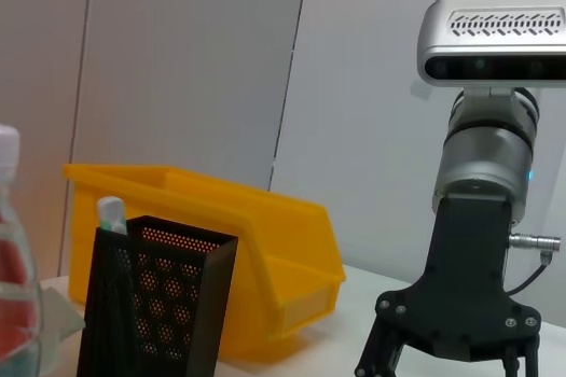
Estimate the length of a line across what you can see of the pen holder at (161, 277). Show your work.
True size: about 9.5 cm
Opposite edges: (86, 303), (221, 327)
Apparent size = sqrt((221 - 86)^2 + (327 - 303)^2) = 137 px
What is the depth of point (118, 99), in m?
0.67
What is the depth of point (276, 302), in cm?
50.3
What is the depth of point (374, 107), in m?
0.96
